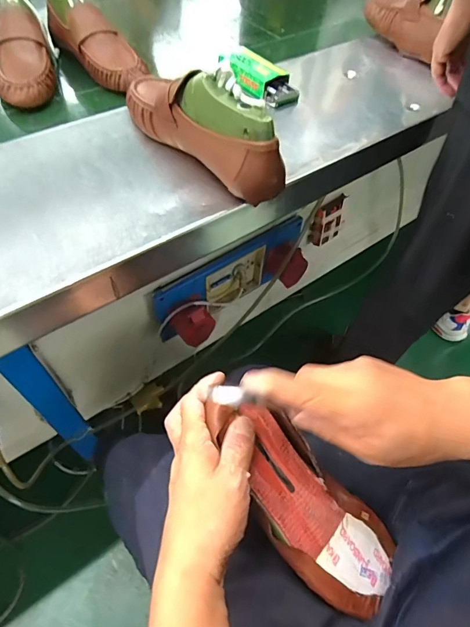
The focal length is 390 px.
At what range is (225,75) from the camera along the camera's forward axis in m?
0.383

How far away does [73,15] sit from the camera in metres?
0.625

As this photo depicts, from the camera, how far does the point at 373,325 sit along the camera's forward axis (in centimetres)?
86.1

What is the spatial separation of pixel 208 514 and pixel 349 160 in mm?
429

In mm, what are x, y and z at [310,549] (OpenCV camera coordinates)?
(65, 202, 331)

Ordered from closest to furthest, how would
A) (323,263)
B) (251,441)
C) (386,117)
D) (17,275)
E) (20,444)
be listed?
(251,441)
(17,275)
(386,117)
(20,444)
(323,263)

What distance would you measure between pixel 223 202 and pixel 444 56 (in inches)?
13.64

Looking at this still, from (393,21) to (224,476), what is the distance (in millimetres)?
768

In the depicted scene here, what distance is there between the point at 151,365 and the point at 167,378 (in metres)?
0.201

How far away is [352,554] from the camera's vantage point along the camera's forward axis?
0.351 m

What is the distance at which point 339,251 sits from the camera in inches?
38.48

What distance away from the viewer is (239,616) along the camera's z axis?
352 millimetres

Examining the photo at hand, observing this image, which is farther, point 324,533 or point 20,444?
point 20,444

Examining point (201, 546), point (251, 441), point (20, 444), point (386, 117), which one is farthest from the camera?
point (20, 444)

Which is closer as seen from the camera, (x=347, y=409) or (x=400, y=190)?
(x=347, y=409)

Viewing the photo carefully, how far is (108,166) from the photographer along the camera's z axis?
1.482ft

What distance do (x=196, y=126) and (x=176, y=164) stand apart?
0.185 feet

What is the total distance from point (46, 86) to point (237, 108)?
39.2 centimetres

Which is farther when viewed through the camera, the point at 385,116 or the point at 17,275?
the point at 385,116

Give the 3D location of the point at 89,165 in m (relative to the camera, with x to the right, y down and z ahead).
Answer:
(-0.169, -0.173, 0.451)

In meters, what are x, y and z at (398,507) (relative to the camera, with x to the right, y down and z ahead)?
(0.170, 0.201, 0.402)

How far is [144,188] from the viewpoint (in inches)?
16.95

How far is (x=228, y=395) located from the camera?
0.271m
